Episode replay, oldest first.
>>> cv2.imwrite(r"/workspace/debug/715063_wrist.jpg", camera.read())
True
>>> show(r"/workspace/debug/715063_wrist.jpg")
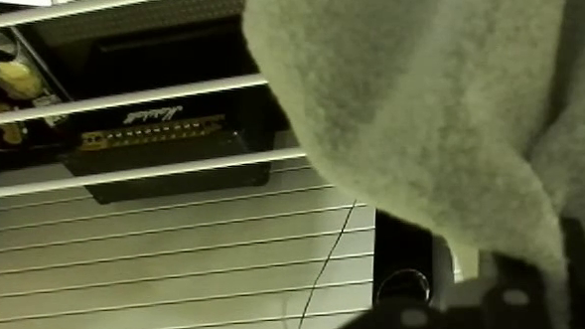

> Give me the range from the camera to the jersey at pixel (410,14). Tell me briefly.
15.4 centimetres, roughly.
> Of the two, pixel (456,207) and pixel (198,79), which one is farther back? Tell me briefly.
I think pixel (198,79).
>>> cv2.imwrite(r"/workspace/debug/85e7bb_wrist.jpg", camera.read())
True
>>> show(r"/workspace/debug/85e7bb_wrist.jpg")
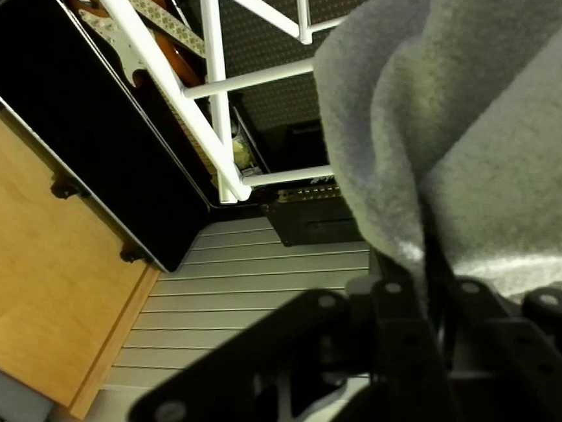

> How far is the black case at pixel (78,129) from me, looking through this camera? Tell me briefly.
160.3 centimetres or so.
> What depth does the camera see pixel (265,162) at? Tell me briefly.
It's roughly 181.8 centimetres from the lens.
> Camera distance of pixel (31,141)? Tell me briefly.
Maybe 157.9 centimetres.
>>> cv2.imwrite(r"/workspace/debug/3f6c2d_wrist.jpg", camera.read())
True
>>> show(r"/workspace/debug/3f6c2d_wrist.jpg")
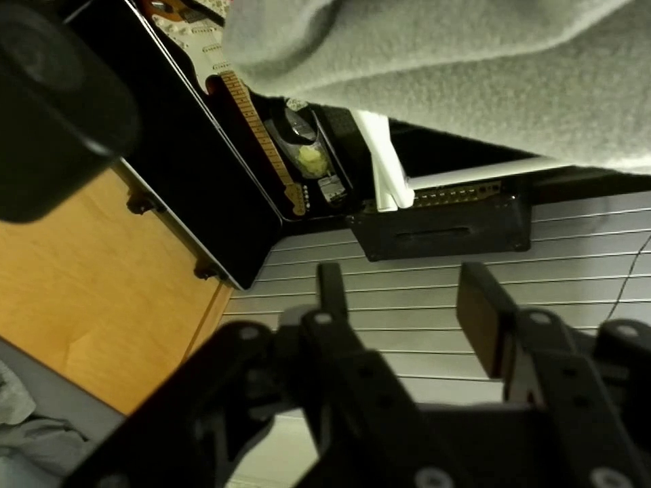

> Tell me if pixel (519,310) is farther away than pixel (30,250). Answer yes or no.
No
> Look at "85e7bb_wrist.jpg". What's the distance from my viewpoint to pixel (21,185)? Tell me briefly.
Close to 155.2 centimetres.
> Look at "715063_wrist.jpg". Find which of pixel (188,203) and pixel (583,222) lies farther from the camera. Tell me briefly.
It would be pixel (188,203).
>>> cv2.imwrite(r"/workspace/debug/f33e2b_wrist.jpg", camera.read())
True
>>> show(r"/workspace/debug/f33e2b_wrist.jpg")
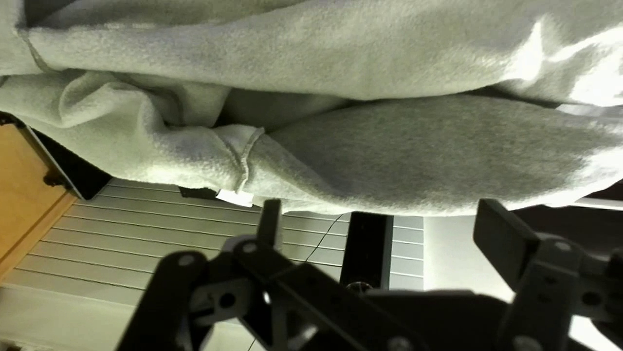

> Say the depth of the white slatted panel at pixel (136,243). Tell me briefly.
Approximately 153.8 centimetres.
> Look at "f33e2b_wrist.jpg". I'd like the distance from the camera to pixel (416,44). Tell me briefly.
The camera is 28.5 centimetres from pixel (416,44).
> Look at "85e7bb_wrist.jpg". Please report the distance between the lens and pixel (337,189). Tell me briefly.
The depth is 138.7 centimetres.
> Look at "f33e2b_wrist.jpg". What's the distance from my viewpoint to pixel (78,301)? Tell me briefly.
Depth: 139.8 centimetres.
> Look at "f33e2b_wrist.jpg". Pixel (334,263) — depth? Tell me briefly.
I'd estimate 136.5 centimetres.
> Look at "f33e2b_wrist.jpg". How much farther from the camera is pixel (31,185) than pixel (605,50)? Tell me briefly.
132.9 centimetres more distance.
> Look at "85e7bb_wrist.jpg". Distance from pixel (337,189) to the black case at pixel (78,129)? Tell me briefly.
It comes to 86.7 centimetres.
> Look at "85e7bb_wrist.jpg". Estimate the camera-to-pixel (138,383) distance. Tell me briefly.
Roughly 158.4 centimetres from the viewpoint.
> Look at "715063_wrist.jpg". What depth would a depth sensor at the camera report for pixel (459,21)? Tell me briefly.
Maybe 14.7 centimetres.
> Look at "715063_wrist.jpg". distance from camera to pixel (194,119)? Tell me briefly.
The camera is 176.9 centimetres from pixel (194,119).
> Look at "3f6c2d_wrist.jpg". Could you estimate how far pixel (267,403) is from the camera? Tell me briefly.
11.7 centimetres or so.
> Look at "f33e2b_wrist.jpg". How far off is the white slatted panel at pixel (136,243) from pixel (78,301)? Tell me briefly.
roughly 28.8 centimetres
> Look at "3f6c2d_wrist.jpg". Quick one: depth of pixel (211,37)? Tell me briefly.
It's roughly 147.7 centimetres from the lens.
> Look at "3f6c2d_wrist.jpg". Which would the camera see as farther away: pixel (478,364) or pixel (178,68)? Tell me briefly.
Pixel (178,68) is the more distant one.
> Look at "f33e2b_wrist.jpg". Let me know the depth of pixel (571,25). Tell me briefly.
Close to 25.3 centimetres.
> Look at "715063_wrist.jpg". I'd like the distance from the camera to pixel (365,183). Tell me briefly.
Maybe 15.2 centimetres.
